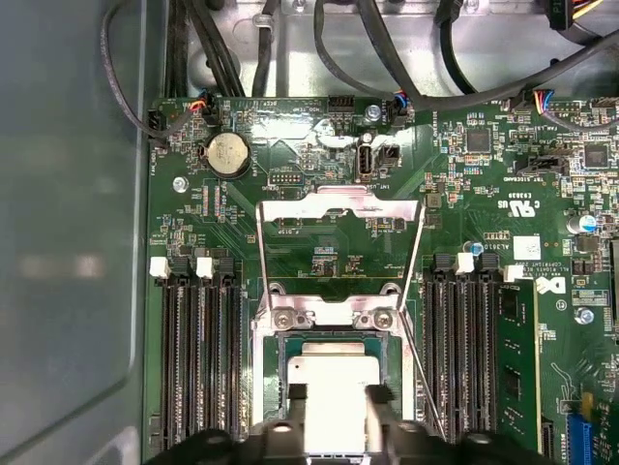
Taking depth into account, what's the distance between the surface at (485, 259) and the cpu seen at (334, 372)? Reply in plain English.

Just about 3.3 inches.

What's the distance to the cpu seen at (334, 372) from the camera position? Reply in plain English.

The depth is 6.8 inches.

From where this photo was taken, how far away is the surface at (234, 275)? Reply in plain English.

6.6 inches from the camera.

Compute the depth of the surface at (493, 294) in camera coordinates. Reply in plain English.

7.0 inches, roughly.

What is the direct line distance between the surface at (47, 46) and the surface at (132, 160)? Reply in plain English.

About 2.4 inches apart.

